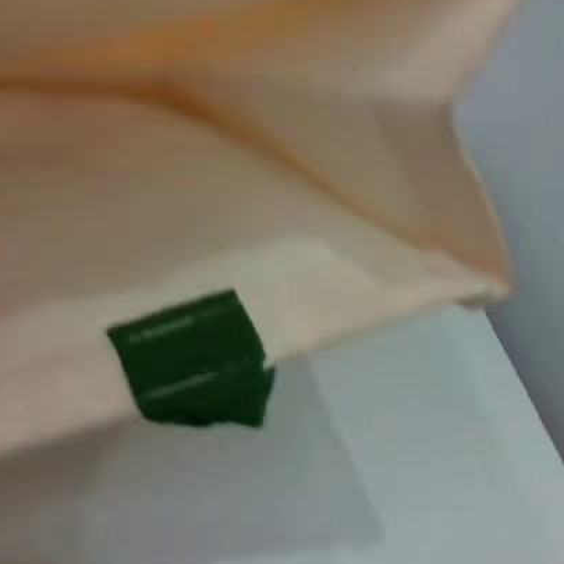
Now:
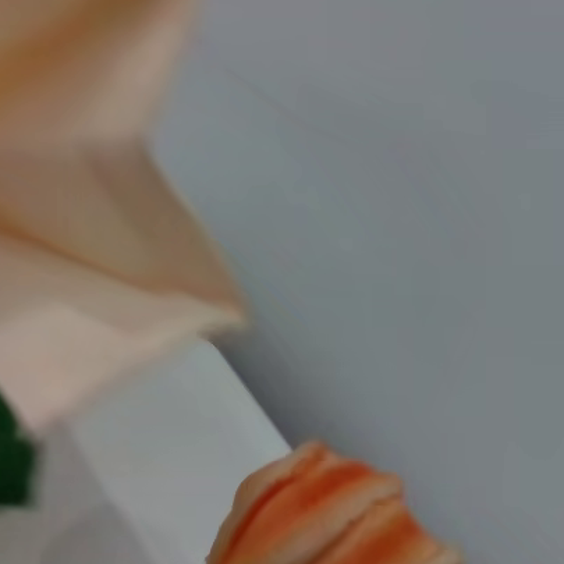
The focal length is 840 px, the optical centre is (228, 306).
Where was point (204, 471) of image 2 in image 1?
[451, 428]
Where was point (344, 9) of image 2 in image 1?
out of view
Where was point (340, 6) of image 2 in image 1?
out of view
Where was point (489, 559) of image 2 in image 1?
out of view
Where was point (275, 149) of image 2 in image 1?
out of view
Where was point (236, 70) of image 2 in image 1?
[562, 7]
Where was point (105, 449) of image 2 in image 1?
[356, 388]
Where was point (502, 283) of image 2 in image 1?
out of view
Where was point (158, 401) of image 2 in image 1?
[413, 348]
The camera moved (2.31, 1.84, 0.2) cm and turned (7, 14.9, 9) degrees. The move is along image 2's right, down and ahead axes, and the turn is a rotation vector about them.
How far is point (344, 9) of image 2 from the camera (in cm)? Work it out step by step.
In image 1: out of view, so can't triangulate
Estimated depth ≈ 39.6 cm
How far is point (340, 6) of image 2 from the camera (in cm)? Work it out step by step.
In image 1: out of view, so can't triangulate
Estimated depth ≈ 39.7 cm
